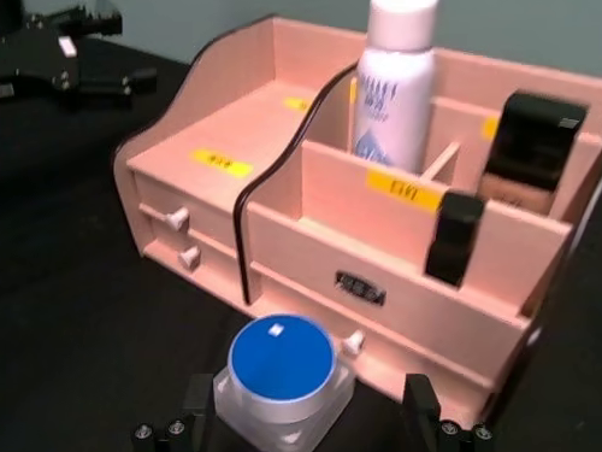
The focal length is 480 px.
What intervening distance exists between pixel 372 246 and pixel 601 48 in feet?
0.902

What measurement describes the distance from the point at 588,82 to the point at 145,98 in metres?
0.500

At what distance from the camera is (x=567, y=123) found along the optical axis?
0.231 metres

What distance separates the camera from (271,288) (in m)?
0.317

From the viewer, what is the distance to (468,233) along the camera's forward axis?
8.46 inches

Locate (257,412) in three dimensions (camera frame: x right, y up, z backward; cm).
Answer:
(-2.1, -9.0, -22.4)

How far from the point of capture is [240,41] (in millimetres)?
381

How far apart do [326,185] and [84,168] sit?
0.294 meters

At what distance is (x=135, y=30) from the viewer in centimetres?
74.4

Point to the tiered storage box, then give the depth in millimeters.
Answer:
(387, 299), 246 millimeters

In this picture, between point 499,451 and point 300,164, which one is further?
point 300,164

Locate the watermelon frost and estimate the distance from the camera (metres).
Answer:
[281, 371], 0.228 metres

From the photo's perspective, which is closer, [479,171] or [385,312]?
[385,312]

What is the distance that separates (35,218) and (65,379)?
18.5 centimetres

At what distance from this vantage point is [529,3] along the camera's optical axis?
41.6cm

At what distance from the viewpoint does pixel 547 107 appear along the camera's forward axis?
0.240m

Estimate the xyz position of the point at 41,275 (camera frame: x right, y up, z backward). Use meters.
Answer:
(-0.201, -0.038, -0.359)

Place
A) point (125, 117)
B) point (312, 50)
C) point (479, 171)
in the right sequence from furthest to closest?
1. point (125, 117)
2. point (312, 50)
3. point (479, 171)

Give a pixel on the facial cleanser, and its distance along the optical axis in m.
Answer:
(397, 70), 0.254 m

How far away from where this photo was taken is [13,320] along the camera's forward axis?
0.325 m
